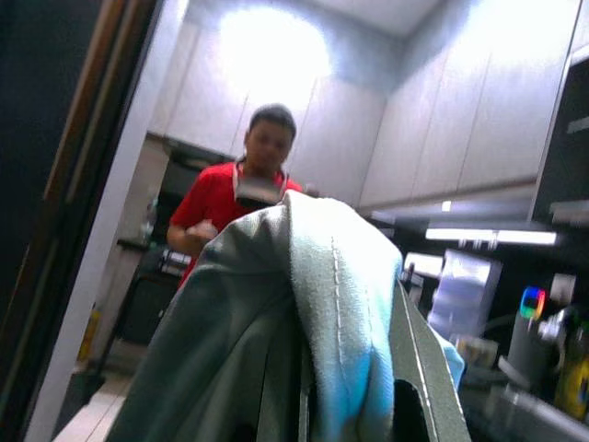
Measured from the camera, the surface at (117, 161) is 100 cm away.
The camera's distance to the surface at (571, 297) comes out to 116 cm.
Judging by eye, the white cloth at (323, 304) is 7 cm from the camera.
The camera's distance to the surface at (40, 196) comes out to 83 cm.
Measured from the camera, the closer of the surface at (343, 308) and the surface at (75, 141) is the surface at (343, 308).
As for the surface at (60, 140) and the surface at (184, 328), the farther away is the surface at (60, 140).
